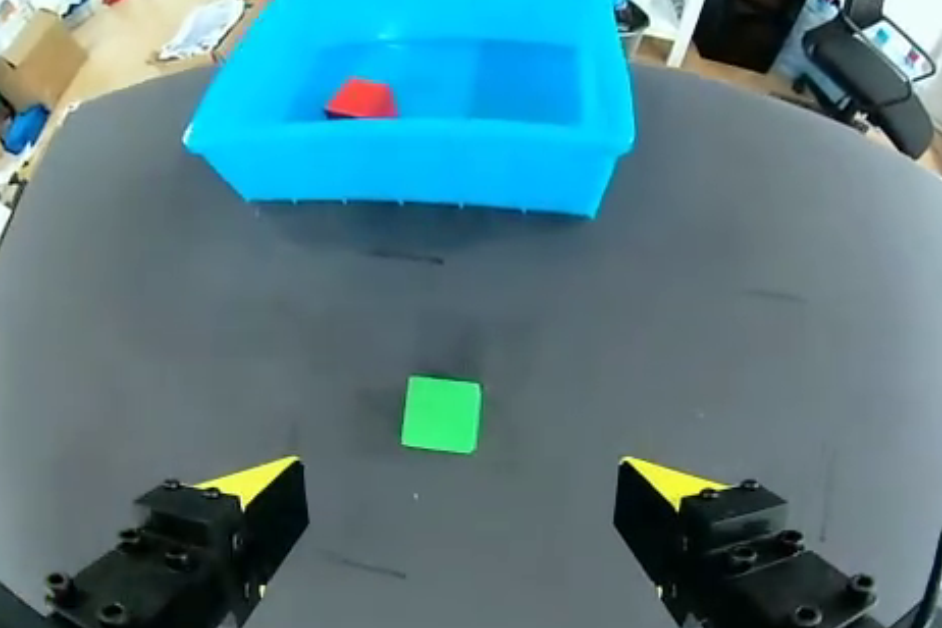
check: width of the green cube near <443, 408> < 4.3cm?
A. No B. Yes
B.
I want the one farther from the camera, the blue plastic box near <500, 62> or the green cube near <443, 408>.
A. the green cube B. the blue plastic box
B.
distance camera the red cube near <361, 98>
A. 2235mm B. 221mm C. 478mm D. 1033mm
B.
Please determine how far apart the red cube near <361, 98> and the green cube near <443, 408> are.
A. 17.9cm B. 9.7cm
A.
